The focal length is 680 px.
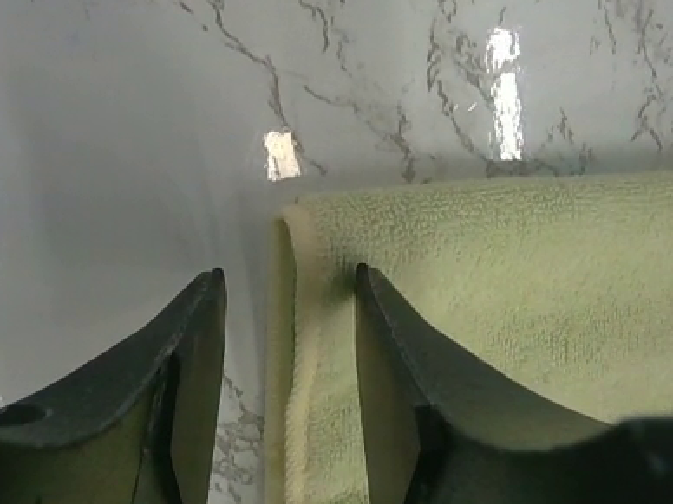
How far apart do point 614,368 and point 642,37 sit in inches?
3.68

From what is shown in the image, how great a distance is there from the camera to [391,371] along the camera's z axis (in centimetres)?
9.3

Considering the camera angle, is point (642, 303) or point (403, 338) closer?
point (403, 338)

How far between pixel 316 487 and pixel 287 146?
8.7cm

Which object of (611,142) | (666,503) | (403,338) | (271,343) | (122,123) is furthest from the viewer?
(611,142)

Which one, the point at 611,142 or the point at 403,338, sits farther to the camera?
the point at 611,142

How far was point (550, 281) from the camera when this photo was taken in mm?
184

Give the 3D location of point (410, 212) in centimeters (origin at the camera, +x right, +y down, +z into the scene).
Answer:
(1.7, -0.9, 15.9)

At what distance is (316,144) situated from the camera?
155 millimetres

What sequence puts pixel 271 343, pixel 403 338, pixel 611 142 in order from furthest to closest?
pixel 611 142
pixel 271 343
pixel 403 338

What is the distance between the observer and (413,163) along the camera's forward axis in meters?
0.167

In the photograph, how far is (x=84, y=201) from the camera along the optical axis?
5.52 inches

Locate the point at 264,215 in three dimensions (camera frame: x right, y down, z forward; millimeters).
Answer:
(-17, -9, 156)

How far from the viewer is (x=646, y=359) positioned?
0.208 meters

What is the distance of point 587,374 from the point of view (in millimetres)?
201

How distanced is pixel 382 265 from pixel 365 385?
0.043m

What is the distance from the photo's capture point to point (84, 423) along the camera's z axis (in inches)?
2.72

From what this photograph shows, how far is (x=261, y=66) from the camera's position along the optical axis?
5.70 inches

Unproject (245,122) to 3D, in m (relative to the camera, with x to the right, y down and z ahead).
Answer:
(-0.020, -0.029, 0.147)

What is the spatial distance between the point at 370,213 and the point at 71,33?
0.074 m

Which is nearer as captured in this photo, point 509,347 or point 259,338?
point 259,338

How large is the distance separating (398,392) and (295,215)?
7.1 cm

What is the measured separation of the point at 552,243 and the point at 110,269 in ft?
0.358
